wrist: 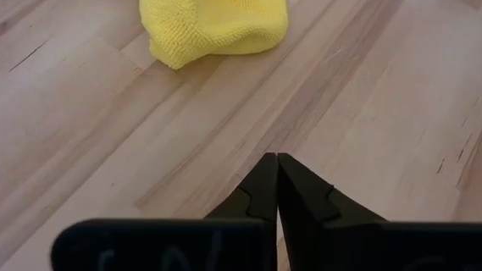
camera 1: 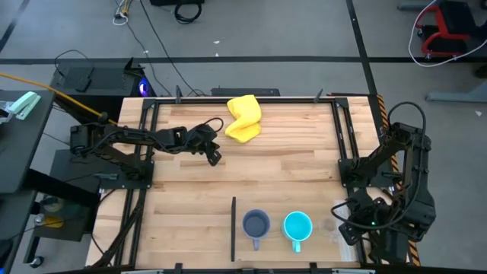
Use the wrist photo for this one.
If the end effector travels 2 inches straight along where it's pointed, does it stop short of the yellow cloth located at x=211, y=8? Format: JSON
{"result": true}
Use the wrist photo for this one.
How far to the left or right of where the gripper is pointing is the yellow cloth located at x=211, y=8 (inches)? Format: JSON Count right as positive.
{"right_in": -1.5}
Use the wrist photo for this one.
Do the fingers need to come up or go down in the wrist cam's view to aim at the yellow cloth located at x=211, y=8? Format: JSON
{"result": "up"}
